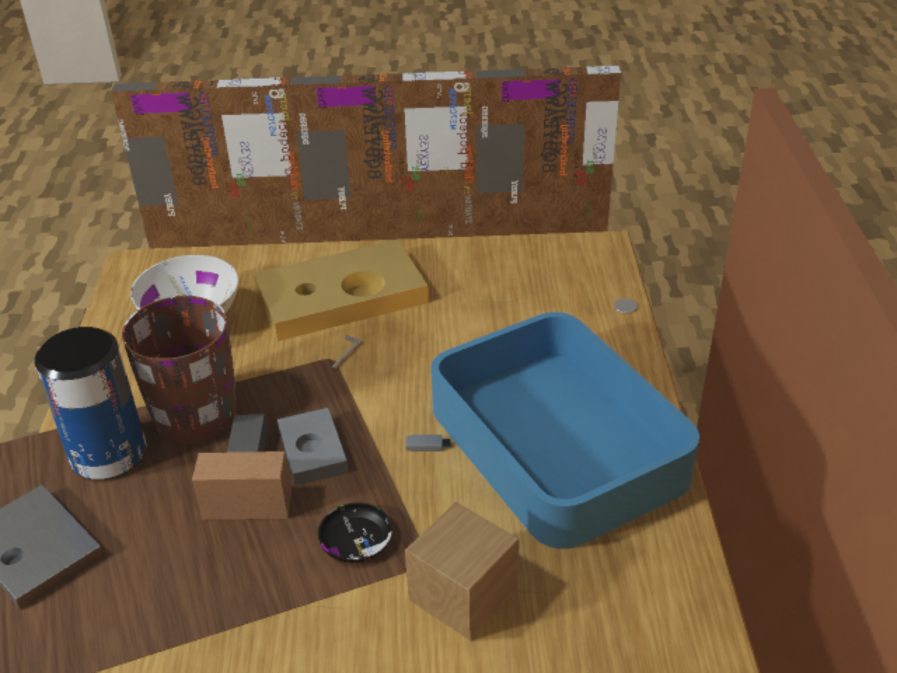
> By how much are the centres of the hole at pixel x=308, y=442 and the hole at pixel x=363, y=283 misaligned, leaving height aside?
22.4 cm.
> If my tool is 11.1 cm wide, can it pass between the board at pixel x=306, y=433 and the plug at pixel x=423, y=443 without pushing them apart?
No.
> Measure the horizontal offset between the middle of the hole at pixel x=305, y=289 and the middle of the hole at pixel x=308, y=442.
21.5 cm.
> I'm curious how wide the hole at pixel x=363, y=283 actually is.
4.5 cm.
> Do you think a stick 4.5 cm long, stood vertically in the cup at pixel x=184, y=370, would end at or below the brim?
Yes.
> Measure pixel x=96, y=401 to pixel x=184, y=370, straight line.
7.4 cm.
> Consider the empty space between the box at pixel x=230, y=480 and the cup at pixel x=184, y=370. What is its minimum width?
5.8 cm.
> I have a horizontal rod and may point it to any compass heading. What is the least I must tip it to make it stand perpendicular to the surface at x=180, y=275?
28 deg.
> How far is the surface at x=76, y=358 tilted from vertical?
90 deg.
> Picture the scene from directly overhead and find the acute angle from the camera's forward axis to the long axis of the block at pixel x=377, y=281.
70 deg.
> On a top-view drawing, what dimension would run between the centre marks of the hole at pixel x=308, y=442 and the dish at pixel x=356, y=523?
10.7 cm.
